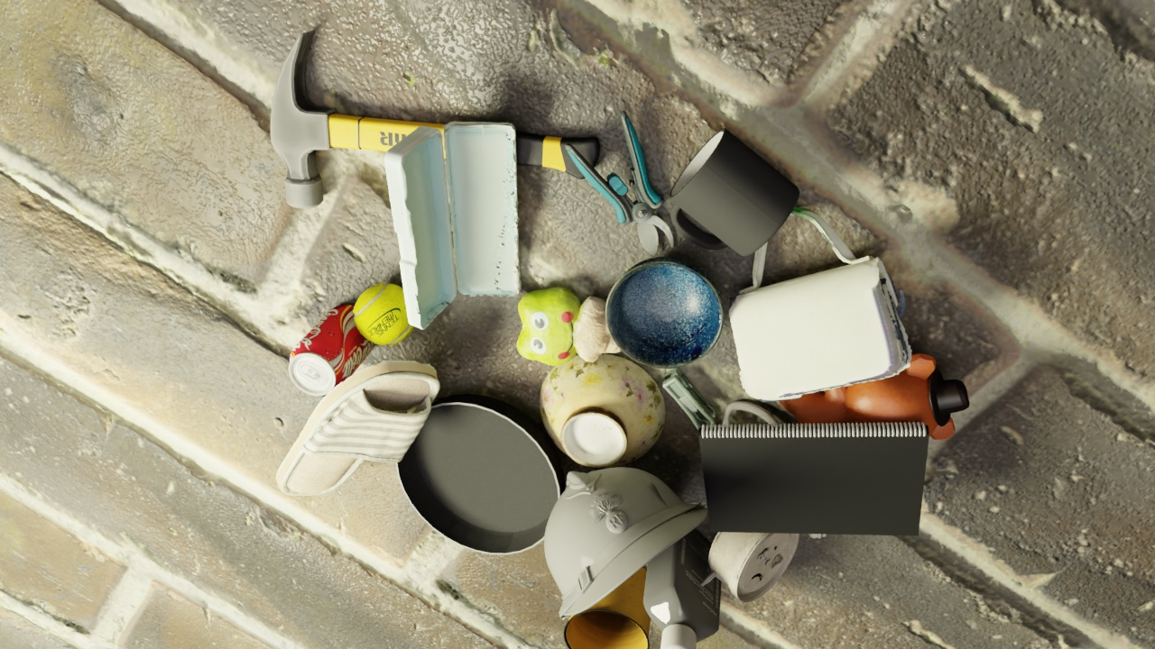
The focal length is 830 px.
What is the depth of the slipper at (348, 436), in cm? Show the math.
Edges: (404, 360), (313, 495)
Real size parallel to the image plane ~ 17.7 cm
Size in the image = sqrt((404 - 313)**2 + (495 - 360)**2) = 163 px
Depth = focal length * real size / size in the image = 830 * 17.7 / 163 = 90.1 cm
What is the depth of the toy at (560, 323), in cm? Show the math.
Edges: (516, 346), (618, 347)
Real size parallel to the image plane ~ 10.6 cm
Size in the image = sqrt((618 - 516)**2 + (347 - 346)**2) = 102 px
Depth = focal length * real size / size in the image = 830 * 10.6 / 102 = 86.3 cm
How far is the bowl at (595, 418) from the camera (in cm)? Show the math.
Edges: (540, 411), (665, 411)
Real size parallel to the image plane ~ 13.5 cm
Size in the image = 665 - 540 = 125 px
Depth = focal length * real size / size in the image = 830 * 13.5 / 125 = 89.6 cm
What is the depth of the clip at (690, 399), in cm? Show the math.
Edges: (668, 369), (714, 425)
Real size parallel to the image plane ~ 7.7 cm
Size in the image = sqrt((714 - 668)**2 + (425 - 369)**2) = 72 px
Depth = focal length * real size / size in the image = 830 * 7.7 / 72 = 88.8 cm
